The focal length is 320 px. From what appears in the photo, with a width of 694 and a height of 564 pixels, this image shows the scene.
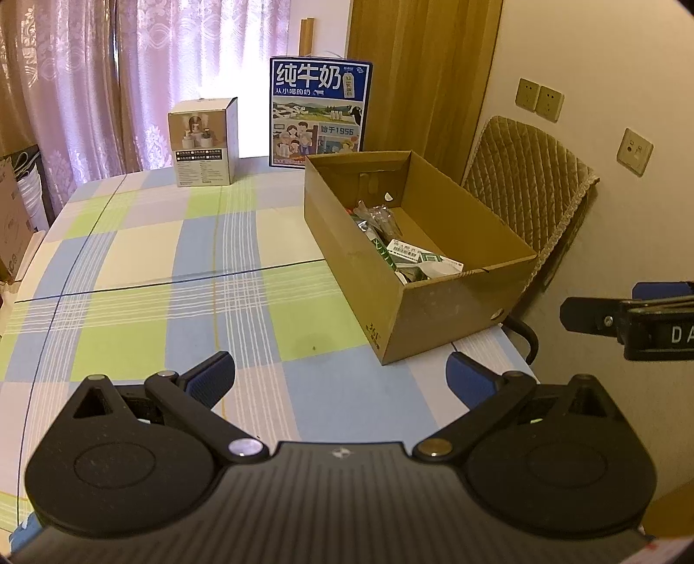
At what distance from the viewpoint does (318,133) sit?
0.689 m

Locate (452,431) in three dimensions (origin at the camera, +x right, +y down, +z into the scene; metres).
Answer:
(0.025, 0.035, 0.065)

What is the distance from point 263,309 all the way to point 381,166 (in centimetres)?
33.0

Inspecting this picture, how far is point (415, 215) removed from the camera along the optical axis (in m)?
0.606

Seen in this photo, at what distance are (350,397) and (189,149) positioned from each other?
57.8 centimetres

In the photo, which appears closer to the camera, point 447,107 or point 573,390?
point 573,390

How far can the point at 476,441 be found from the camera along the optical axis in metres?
0.061

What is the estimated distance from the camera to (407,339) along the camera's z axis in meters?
0.352

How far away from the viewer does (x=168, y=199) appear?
0.611 meters

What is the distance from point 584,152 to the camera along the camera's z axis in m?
0.603

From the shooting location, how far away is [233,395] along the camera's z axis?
324mm

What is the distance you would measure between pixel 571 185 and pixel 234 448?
0.838 m

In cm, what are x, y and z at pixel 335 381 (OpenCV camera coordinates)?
(-0.7, 11.8, 35.2)

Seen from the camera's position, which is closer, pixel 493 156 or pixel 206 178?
pixel 206 178

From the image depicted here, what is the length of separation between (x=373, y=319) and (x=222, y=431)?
30.9 centimetres

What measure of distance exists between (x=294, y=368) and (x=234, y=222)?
0.322 meters

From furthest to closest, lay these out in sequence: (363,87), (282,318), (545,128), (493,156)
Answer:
(493,156) > (545,128) > (363,87) > (282,318)

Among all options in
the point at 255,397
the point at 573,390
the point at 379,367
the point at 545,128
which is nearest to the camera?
the point at 573,390

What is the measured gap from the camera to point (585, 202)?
0.612 m

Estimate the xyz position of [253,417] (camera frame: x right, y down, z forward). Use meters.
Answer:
(-0.092, 0.146, 0.307)

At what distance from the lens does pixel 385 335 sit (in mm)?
343

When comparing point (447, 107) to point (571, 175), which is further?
point (447, 107)

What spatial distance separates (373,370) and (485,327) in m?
0.176
